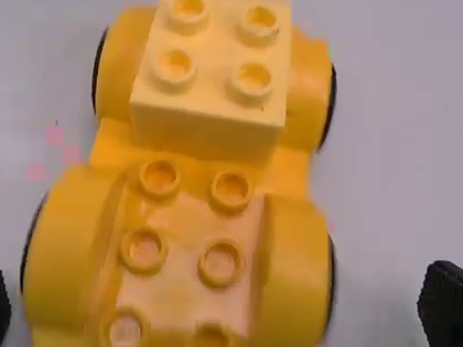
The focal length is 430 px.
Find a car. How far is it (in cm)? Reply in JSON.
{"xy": [191, 282], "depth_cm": 8.5}
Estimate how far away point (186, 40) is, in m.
0.095
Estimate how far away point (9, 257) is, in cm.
10.6
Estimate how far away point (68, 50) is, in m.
0.139
